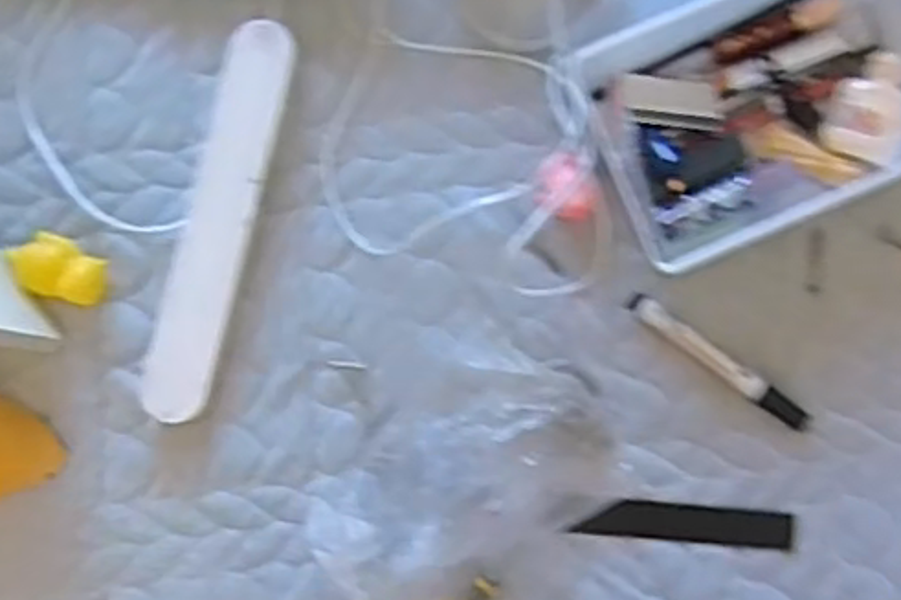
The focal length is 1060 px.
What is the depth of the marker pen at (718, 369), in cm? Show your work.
Edges: (629, 299), (807, 428)
True span across the view ~ 13.9 cm
Apparent span = sqrt((807 - 629)**2 + (428 - 299)**2) = 220 px
Depth = focal length * true span / apparent span = 1060 * 13.9 / 220 = 67.0 cm
